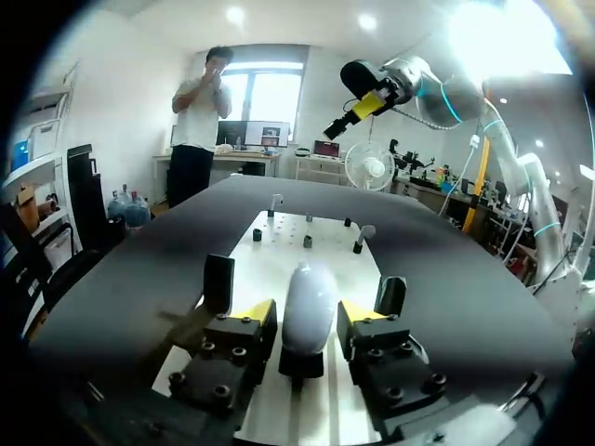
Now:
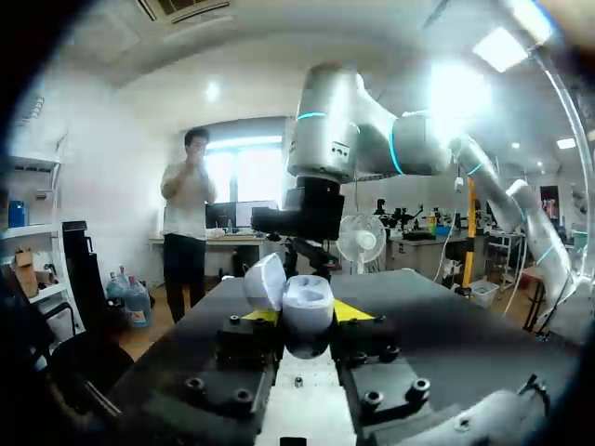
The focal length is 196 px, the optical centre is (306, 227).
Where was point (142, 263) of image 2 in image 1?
[146, 178]
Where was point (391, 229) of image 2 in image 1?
[400, 170]
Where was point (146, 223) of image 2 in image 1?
[153, 141]
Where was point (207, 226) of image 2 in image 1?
[217, 141]
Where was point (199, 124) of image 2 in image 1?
[217, 46]
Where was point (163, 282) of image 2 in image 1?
[164, 200]
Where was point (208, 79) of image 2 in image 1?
[233, 4]
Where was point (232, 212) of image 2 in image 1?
[243, 130]
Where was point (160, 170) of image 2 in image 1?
[173, 88]
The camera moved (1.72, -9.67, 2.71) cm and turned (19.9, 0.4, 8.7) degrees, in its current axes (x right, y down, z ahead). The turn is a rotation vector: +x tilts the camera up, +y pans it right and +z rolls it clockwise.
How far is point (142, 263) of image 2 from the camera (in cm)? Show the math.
Same point in image 1: (146, 178)
Lens distortion: too large to triangulate
Depth by eye ≈ 192.8 cm
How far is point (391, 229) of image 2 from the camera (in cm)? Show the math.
Same point in image 1: (400, 170)
Lens distortion: too large to triangulate
Depth by eye ≈ 179.4 cm
